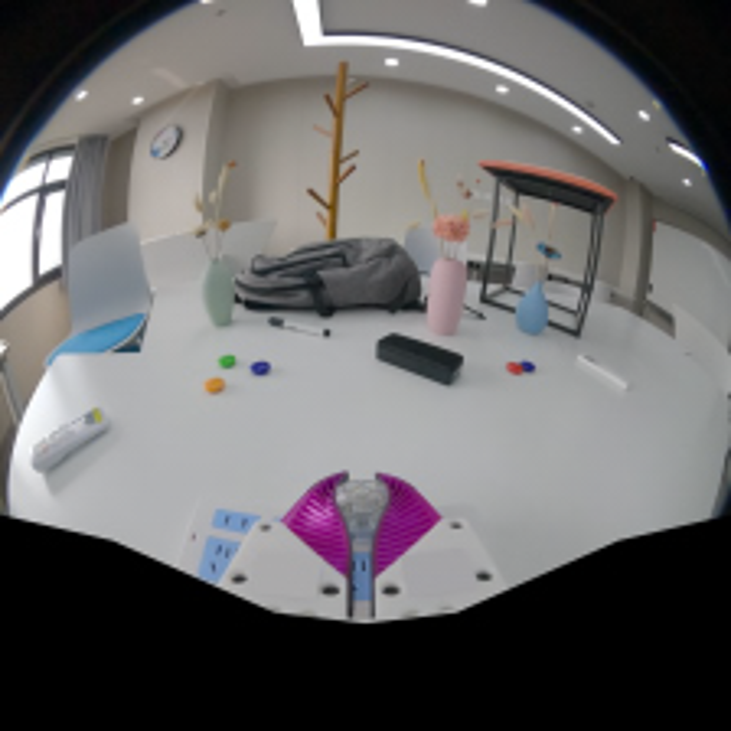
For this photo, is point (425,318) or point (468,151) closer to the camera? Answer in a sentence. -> Looking at point (425,318) and point (468,151), the camera sits closer to point (425,318).
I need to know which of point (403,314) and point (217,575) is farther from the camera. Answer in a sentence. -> Of point (403,314) and point (217,575), the one farther from the camera is point (403,314).
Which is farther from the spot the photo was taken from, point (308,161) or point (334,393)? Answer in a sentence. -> Checking point (308,161) against point (334,393), the farther from the camera turns out to be point (308,161).
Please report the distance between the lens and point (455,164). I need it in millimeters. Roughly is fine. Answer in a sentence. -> The distance from the camera to point (455,164) is 2197 millimetres.
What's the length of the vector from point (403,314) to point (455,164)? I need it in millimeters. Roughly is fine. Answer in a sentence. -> Point (403,314) and point (455,164) are 2513 millimetres apart.
